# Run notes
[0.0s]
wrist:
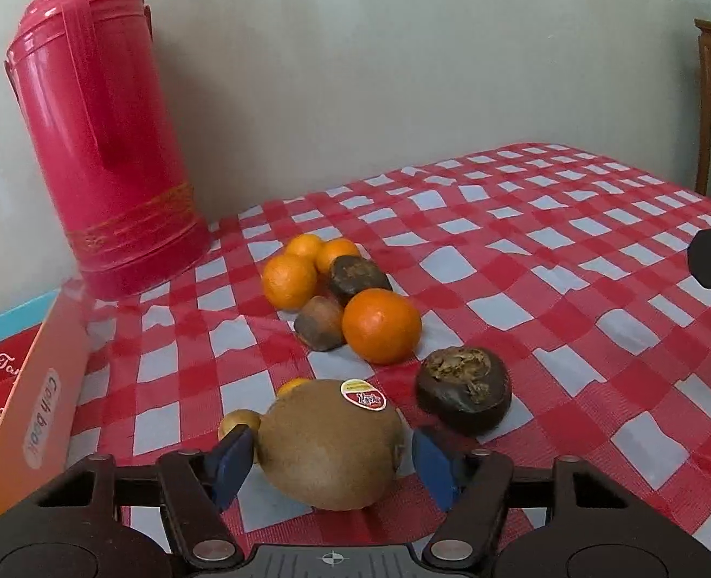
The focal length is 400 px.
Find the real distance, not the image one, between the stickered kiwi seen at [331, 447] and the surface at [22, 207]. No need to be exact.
My estimate is 506 mm.
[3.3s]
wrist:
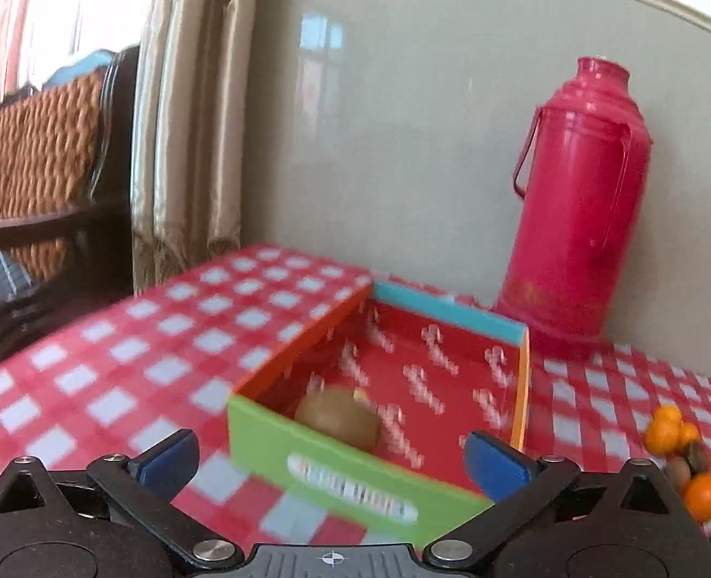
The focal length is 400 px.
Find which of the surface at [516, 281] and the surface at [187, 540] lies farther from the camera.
The surface at [516, 281], I'd say.
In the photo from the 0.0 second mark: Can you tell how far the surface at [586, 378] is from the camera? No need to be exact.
Roughly 179 mm.
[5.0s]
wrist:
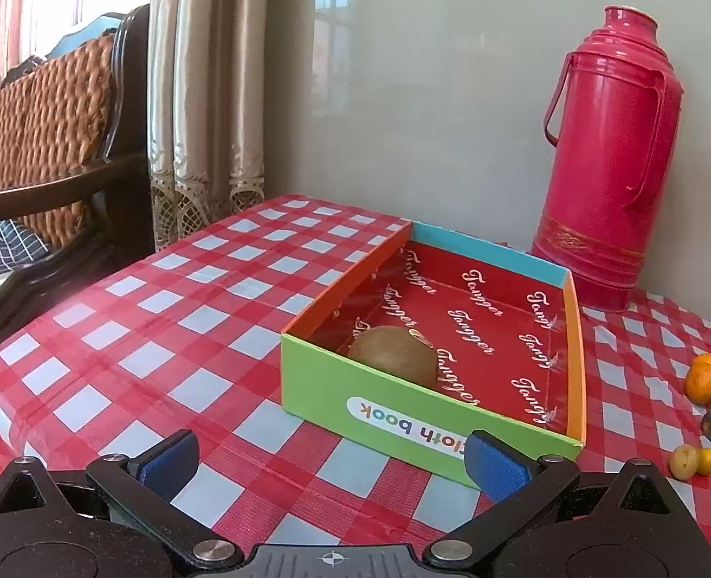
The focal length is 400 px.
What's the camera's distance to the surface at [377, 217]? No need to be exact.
Maybe 583 mm.
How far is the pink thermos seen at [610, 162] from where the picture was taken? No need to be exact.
Approximately 346 mm.
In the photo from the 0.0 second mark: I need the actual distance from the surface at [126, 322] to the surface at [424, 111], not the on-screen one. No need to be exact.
Looks like 457 mm.
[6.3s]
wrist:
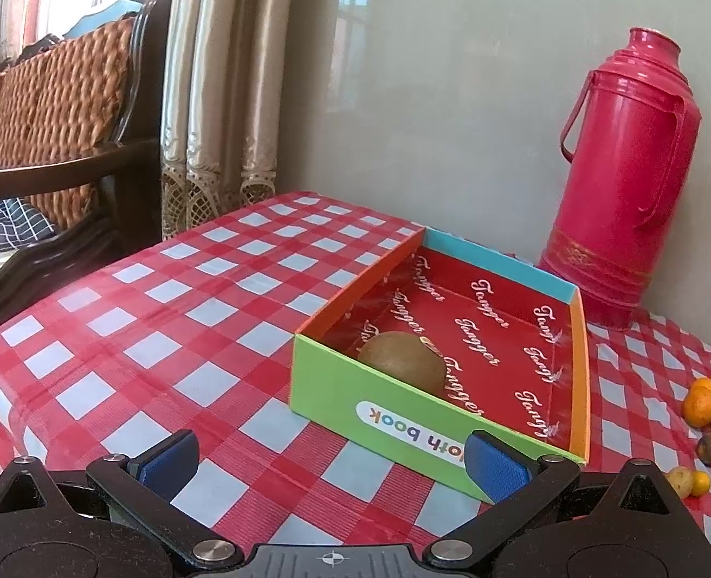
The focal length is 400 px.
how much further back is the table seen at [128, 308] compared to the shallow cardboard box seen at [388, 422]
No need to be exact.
Roughly 97 mm farther from the camera.
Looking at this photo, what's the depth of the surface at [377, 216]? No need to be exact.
Maybe 590 mm.
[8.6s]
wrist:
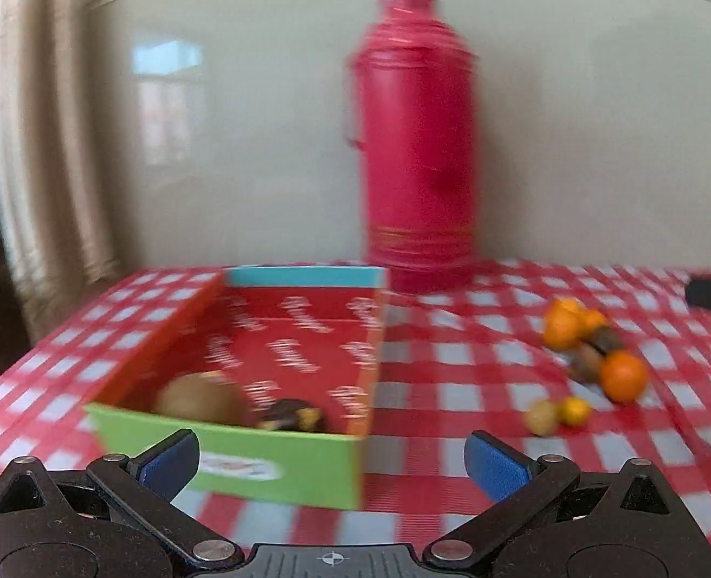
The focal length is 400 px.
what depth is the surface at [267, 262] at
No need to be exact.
About 636 mm.
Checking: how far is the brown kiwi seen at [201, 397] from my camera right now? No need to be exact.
It's roughly 228 mm from the lens.
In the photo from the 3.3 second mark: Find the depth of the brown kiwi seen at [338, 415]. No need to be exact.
It's 234 mm away.
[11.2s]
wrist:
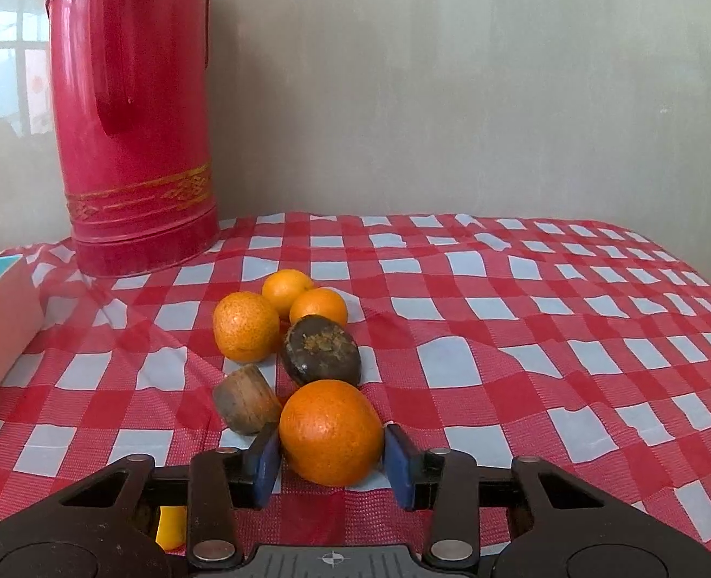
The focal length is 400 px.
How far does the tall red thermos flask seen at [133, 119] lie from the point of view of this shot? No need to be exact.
About 254 mm.
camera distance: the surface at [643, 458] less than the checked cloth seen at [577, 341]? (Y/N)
Y
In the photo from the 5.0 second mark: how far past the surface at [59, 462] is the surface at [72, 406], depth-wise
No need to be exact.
38 mm, approximately.
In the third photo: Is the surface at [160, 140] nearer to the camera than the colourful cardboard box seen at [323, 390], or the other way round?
Should be the colourful cardboard box seen at [323, 390].
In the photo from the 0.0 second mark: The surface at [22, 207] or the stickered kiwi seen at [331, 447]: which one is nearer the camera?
Looks like the stickered kiwi seen at [331, 447].
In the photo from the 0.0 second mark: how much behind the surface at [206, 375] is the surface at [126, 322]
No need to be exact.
Close to 64 mm.
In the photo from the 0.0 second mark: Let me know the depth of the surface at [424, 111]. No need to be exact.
Its depth is about 526 mm.
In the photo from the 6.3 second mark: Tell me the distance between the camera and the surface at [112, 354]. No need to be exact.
That's 245 mm.
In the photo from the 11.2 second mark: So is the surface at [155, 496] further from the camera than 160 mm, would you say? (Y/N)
N
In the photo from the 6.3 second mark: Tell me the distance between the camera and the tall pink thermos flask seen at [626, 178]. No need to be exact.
About 342 mm from the camera.
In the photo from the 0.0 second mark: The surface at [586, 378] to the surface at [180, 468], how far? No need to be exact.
I'd say 186 mm.
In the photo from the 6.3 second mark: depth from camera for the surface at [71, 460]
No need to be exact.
Maybe 167 mm.
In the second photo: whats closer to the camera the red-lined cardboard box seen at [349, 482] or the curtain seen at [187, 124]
Looks like the red-lined cardboard box.
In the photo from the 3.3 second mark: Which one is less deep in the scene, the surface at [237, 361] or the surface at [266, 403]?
The surface at [266, 403] sits closer.
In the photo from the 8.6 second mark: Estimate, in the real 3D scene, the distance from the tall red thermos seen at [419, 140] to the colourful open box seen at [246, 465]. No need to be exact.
It's about 346 mm.
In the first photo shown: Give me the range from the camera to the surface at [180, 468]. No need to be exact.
I'd say 84 mm.
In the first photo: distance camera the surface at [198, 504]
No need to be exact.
Somewhere near 69 mm.
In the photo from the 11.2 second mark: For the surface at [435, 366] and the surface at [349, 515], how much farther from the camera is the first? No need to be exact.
The surface at [435, 366] is farther by 79 mm.
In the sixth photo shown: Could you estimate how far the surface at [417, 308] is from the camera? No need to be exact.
It's about 269 mm away.
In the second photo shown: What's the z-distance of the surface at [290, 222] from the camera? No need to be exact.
It's roughly 693 mm from the lens.
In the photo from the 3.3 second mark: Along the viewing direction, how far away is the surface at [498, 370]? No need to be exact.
It's 379 mm away.
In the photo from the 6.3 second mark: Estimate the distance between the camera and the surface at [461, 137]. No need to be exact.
It's about 553 mm away.
